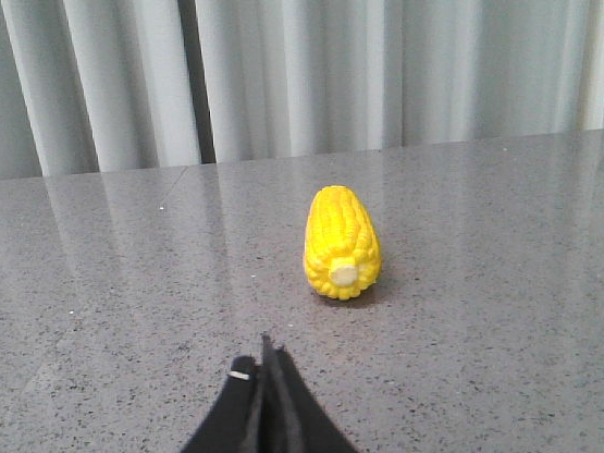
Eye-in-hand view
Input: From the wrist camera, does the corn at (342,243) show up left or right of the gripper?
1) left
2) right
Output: 2
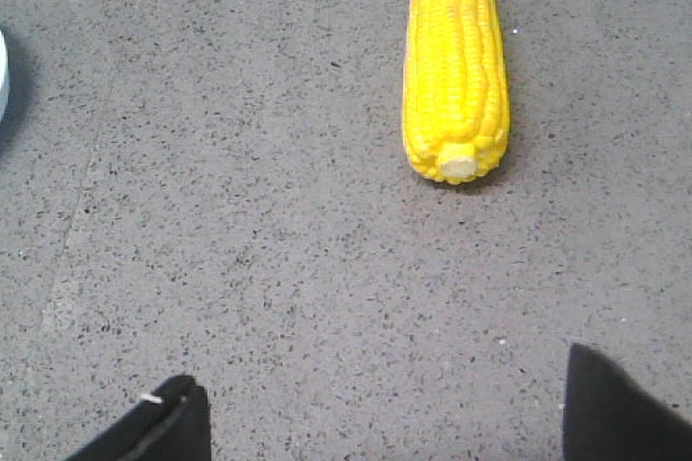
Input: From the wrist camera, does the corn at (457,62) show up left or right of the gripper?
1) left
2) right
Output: 2
